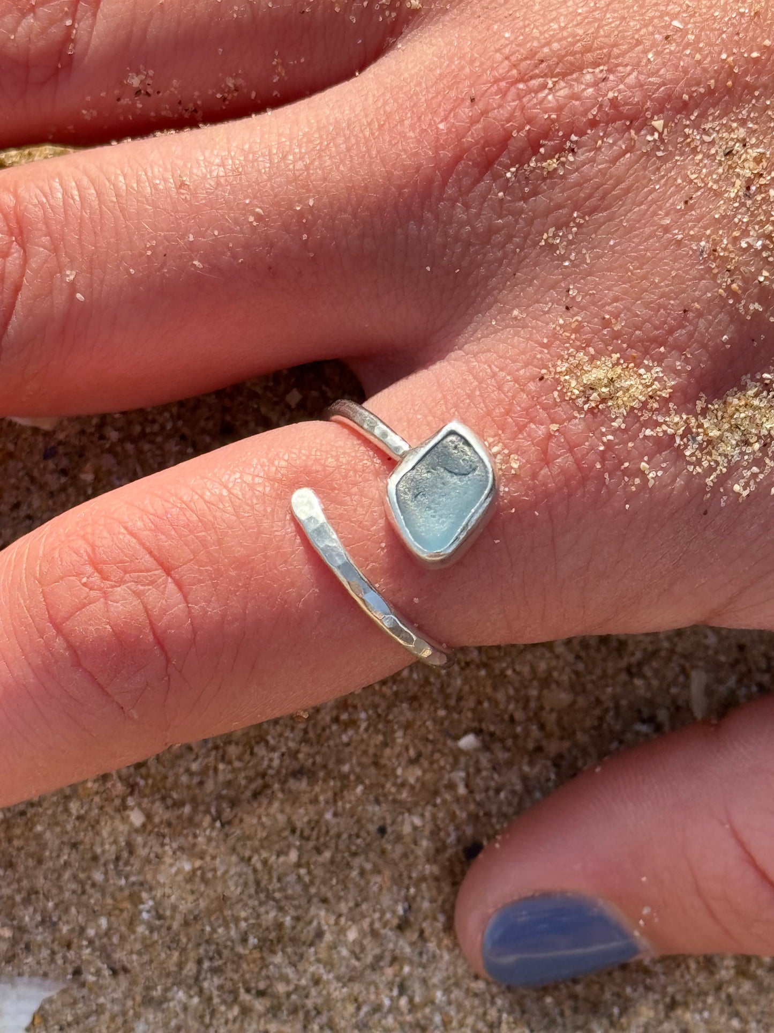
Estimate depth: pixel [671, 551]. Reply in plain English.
I'd say 10.3 cm.
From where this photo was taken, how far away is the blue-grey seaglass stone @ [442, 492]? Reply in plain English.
9.6 cm or so.
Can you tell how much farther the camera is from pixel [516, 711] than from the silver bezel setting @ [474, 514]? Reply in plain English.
Roughly 2.3 cm.
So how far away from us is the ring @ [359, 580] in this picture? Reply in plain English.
Roughly 9.7 cm.
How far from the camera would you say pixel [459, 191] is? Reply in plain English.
I'd say 10.1 cm.
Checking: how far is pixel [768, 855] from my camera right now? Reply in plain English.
The camera is 11.0 cm from pixel [768, 855].
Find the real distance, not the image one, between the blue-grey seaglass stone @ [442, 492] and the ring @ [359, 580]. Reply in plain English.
Around 0.8 cm.
